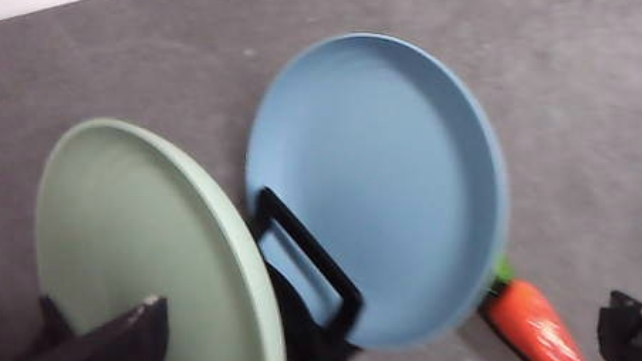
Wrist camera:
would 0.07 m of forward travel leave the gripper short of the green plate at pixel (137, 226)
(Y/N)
Y
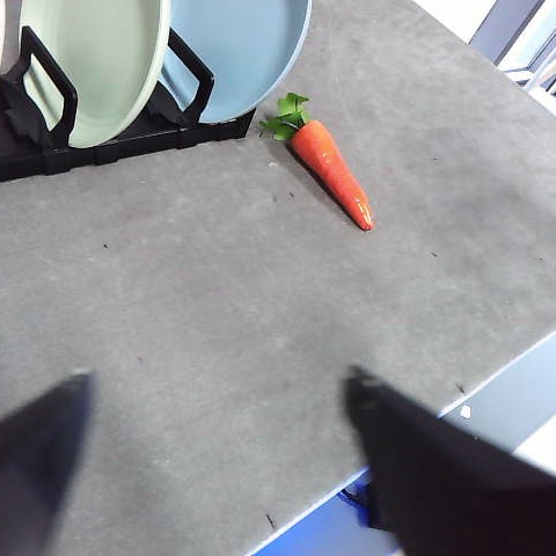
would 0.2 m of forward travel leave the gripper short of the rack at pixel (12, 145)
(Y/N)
Y
